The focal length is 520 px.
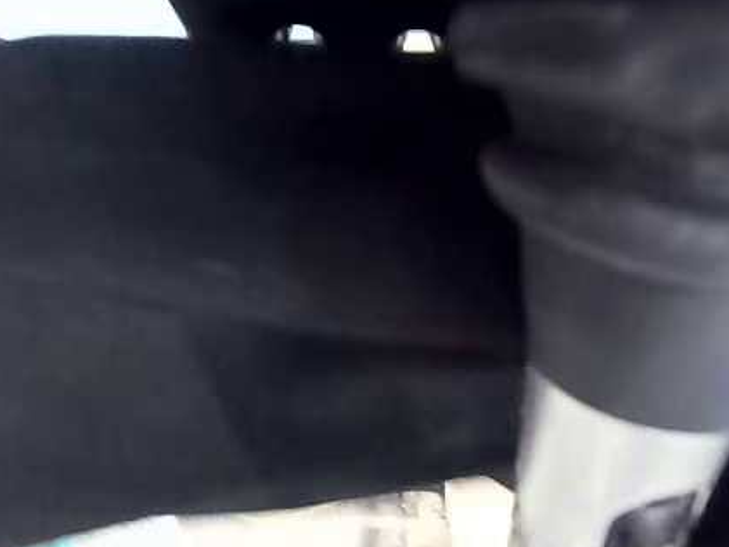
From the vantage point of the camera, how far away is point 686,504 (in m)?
0.084

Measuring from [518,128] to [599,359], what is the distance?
0.114 ft

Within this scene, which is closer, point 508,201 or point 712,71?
point 508,201

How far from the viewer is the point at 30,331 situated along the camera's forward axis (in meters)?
0.108

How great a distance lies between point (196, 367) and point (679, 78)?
106mm

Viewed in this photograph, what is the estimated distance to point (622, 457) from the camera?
0.313 ft

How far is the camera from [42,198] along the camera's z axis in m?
0.115

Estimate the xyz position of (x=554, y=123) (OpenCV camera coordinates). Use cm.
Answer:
(2.6, -2.0, 6.9)

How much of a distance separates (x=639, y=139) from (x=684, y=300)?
23mm

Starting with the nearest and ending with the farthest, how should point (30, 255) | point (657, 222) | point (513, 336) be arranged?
point (657, 222) < point (513, 336) < point (30, 255)

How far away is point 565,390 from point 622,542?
37 mm

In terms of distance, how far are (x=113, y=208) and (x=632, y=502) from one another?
0.381 feet

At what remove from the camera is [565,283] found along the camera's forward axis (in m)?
0.066

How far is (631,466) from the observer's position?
0.097 metres

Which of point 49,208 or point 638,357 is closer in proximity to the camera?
point 638,357

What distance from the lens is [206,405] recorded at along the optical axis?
10.8 cm

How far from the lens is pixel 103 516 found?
12.3 cm

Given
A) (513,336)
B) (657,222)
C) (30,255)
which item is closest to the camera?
(657,222)

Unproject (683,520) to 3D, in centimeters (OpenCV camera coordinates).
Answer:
(5.7, 4.4, 8.5)

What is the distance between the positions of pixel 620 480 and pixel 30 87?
0.145 meters

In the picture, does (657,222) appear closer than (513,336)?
Yes

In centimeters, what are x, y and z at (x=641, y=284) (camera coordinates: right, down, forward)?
(3.6, 0.1, 6.3)

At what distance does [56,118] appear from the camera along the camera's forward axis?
0.118 m
